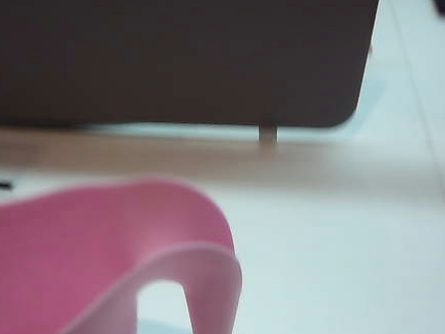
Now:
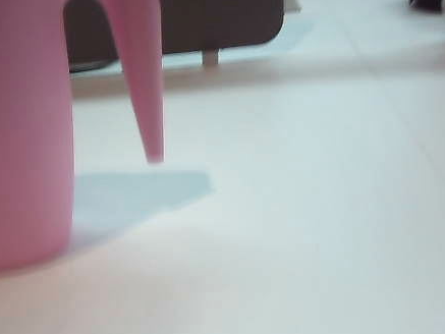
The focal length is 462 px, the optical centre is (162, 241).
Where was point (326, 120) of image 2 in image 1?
[387, 275]
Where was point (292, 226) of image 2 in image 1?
out of view
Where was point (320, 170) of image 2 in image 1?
out of view
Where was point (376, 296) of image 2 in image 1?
out of view
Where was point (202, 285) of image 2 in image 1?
out of view
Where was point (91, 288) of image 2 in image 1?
out of view
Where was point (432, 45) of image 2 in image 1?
out of view
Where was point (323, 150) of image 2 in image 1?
[382, 328]
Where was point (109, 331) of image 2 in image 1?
out of view
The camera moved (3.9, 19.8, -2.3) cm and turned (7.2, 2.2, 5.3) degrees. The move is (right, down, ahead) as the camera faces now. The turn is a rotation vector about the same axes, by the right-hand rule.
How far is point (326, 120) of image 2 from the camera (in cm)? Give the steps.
Match in image 1: (387, 275)
Lens distortion: small
With the camera's turn undone = (387, 275) rotated by (-7.2, -2.2, -5.3) degrees = (373, 313)
Parallax in y = 313 − 120 = 193 px
Pixels from centre = 313 − 241 = 72 px
Depth = (focal length × move down − pixels from centre × move ahead) ÷ parallax = (462 × 19.8 − 72 × (-2.3)) ÷ 193 = (9147.6 − (-165.6)) ÷ 193 = 9313.2 ÷ 193 = 48.3 cm
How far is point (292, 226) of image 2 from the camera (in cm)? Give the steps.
Match in image 1: out of view, so can't triangulate
Depth by eye ≈ 34.6 cm
